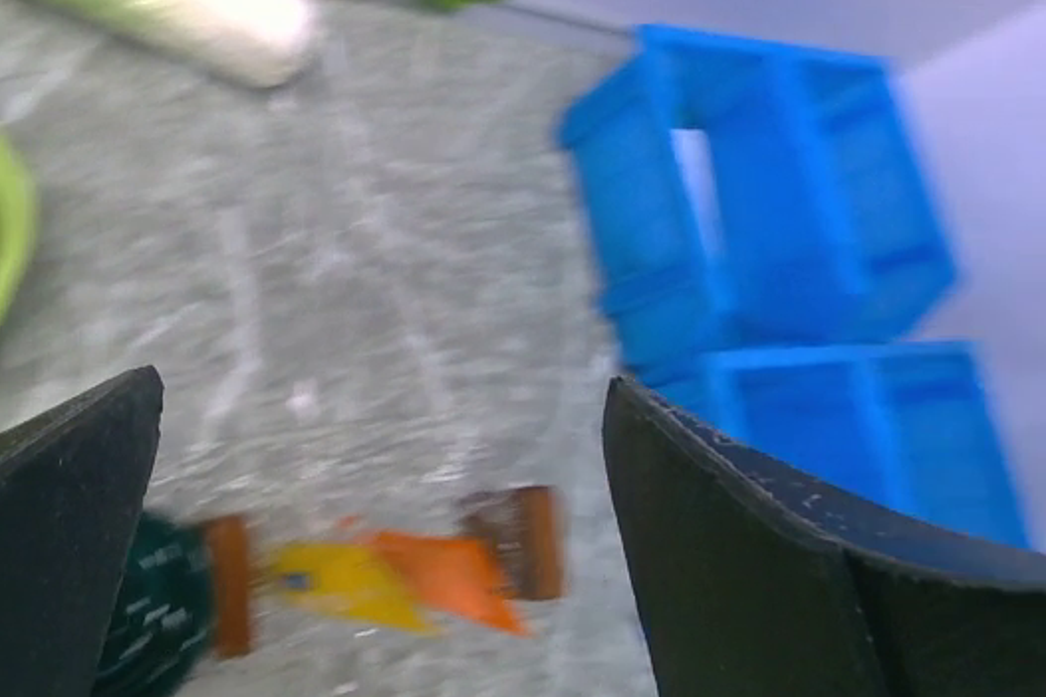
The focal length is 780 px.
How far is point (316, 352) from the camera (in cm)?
47.4
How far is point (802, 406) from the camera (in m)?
0.569
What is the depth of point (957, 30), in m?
0.719
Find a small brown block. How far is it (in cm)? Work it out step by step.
Position in the image: (225, 533)
Opposite edges: (222, 518), (240, 656)
Size in pixels = sqrt((240 - 222)^2 + (656 - 518)^2) = 139 px
Actual size: about 5.8 cm
Distance from the camera = focal length * actual size / size in pixels = 780 * 5.8 / 139 = 32.5 cm
